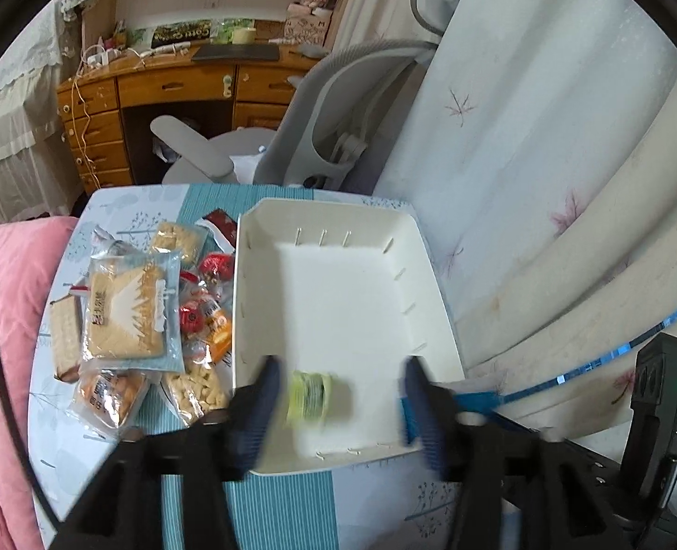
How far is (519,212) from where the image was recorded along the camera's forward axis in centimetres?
30.2

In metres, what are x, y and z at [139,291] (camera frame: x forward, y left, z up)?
(0.264, 0.221, -0.015)

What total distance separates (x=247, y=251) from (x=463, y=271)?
12.57 inches

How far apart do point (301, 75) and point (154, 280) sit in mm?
918

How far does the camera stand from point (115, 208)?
386 millimetres

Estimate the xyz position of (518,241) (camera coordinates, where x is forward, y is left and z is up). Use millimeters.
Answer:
(301, -220, 44)

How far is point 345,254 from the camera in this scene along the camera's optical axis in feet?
1.47

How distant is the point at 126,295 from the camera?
0.26 metres

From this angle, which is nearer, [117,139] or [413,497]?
[413,497]

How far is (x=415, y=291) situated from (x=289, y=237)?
0.20 metres

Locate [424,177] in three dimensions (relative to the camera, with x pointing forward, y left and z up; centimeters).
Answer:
(50.4, -16.2, 18.6)

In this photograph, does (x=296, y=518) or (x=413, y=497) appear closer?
(x=296, y=518)

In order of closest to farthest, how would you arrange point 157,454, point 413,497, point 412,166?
point 157,454 < point 413,497 < point 412,166

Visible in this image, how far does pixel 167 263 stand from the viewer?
0.30 meters

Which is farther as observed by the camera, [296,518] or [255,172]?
[255,172]

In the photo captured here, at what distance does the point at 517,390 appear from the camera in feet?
0.93

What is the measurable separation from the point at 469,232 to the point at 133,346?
1.555ft

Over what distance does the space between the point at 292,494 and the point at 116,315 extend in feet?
0.91

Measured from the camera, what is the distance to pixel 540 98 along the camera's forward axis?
25.4 centimetres

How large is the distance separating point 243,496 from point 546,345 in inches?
14.65

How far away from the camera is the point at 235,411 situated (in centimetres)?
8.1

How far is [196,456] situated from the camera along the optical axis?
0.195 feet

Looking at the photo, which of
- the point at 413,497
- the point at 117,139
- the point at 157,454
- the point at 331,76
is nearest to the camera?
the point at 157,454
